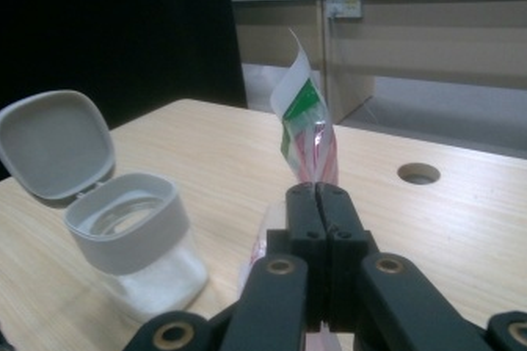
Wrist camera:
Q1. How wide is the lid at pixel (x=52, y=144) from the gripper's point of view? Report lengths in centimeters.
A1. 7.8 cm

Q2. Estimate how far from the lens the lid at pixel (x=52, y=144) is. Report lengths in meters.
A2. 0.255 m

